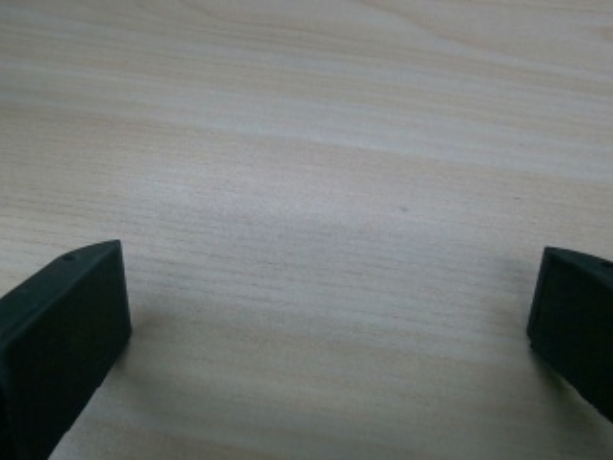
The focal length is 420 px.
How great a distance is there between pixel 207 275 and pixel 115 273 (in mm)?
51

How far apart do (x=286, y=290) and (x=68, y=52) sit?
153 millimetres

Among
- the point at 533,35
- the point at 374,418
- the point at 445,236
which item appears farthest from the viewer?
the point at 533,35

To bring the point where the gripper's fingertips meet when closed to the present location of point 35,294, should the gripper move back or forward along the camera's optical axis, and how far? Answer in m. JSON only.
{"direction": "back", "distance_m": 0.045}

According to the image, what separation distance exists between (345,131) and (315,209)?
0.040 meters

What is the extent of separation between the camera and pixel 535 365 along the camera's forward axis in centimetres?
13.2

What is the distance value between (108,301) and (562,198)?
162 millimetres

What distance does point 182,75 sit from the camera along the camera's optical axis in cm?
18.3

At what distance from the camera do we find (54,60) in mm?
183

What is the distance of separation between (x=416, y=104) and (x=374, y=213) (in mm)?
60

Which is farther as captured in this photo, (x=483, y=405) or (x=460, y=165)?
(x=460, y=165)

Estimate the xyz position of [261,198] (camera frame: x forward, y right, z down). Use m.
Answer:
(0.155, -0.017, -0.012)

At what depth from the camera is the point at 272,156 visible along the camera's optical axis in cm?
16.5

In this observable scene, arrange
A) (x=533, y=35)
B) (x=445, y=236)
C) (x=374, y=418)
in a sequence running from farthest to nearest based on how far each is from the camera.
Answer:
(x=533, y=35), (x=445, y=236), (x=374, y=418)

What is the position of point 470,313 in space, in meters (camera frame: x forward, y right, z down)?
(0.139, 0.054, 0.027)

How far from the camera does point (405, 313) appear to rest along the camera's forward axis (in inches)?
5.40

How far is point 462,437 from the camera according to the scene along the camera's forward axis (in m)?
0.121

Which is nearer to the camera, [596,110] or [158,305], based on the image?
[158,305]

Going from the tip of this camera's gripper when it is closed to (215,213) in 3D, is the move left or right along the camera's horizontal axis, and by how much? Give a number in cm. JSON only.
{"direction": "left", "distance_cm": 3.7}

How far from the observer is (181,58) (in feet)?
0.616

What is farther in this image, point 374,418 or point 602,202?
point 602,202

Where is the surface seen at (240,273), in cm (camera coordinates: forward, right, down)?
(14.1, -2.3, 1.5)

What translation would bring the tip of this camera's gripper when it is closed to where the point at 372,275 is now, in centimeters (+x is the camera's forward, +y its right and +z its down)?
(3.0, 1.9, 0.7)

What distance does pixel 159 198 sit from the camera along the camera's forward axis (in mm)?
153

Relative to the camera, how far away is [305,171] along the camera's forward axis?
162mm

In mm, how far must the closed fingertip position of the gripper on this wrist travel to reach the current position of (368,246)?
40

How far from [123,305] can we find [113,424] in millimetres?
37
